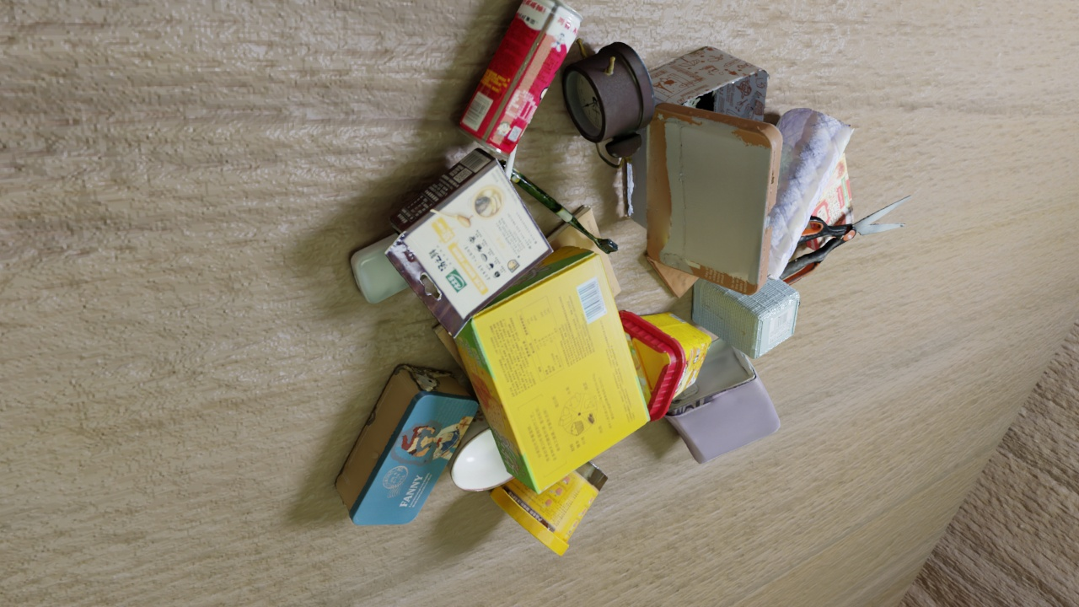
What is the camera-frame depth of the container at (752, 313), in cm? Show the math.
Edges: (691, 316), (797, 316)
Physical span across the line of sight ≈ 14.1 cm
Span in the image = 797 − 691 = 106 px
Focal length ≈ 770 px
Distance = focal length × physical span / span in the image = 770 × 14.1 / 106 = 102.4 cm
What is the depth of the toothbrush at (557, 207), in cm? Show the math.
Edges: (510, 173), (615, 251)
Physical span across the line of sight ≈ 13.3 cm
Span in the image = √((615 − 510)² + (251 − 173)²) = 131 px
Distance = focal length × physical span / span in the image = 770 × 13.3 / 131 = 78.2 cm
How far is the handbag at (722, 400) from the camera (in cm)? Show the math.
Edges: (713, 341), (768, 435)
Physical span across the line of sight ≈ 15.9 cm
Span in the image = √((768 − 713)² + (435 − 341)²) = 109 px
Distance = focal length × physical span / span in the image = 770 × 15.9 / 109 = 112.3 cm
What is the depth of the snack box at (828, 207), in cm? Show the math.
Edges: (845, 153), (811, 249)
Physical span across the line of sight ≈ 14.3 cm
Span in the image = √((845 − 811)² + (249 − 153)²) = 102 px
Distance = focal length × physical span / span in the image = 770 × 14.3 / 102 = 108.0 cm
